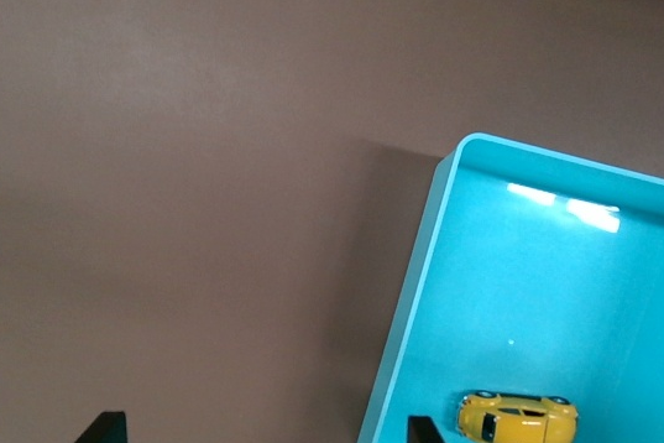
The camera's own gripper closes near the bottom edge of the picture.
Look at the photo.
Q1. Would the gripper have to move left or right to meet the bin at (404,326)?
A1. right

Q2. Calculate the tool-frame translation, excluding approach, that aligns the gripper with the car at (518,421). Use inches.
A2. right 7.9, then down 4.5

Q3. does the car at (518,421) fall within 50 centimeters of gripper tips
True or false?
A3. True

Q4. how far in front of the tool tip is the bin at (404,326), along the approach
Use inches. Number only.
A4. 7.3

